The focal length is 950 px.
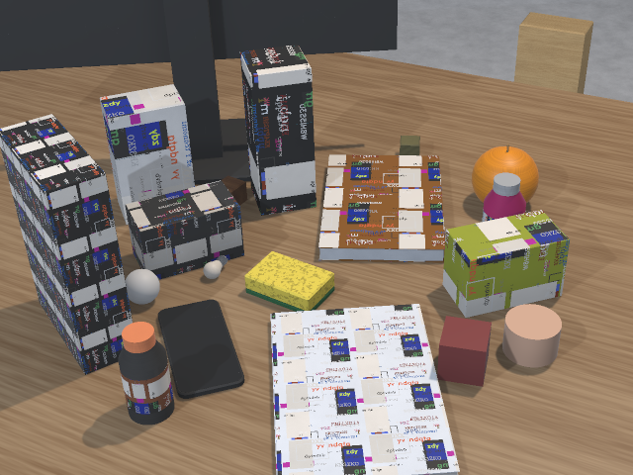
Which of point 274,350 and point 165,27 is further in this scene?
point 165,27

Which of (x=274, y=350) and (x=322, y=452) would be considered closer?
(x=322, y=452)

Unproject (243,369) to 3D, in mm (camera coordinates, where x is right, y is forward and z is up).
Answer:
(-75, 984, -136)

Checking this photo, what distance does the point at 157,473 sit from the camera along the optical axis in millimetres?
873

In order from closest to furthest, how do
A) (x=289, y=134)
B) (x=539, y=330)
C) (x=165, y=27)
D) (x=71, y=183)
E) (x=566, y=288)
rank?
(x=71, y=183)
(x=539, y=330)
(x=566, y=288)
(x=289, y=134)
(x=165, y=27)

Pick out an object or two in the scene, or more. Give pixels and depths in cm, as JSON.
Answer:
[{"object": "cube", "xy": [409, 145], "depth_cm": 130.4}, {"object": "box", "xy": [504, 262], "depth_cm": 101.2}, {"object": "ball", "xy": [142, 286], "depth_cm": 105.2}]

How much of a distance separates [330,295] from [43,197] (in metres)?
0.356

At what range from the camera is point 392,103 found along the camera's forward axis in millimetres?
1466

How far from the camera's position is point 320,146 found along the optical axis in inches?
53.59

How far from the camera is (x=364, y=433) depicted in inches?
35.03

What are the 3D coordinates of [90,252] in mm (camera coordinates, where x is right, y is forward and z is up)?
(-217, 914, -15)

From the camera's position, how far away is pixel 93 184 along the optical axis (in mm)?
880

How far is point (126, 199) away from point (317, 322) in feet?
1.057

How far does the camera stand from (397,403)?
3.023 ft

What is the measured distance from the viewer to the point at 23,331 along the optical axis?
1045 mm

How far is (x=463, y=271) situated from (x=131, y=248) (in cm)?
41.2

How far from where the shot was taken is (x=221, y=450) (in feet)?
2.930

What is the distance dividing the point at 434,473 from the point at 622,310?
32.8 cm
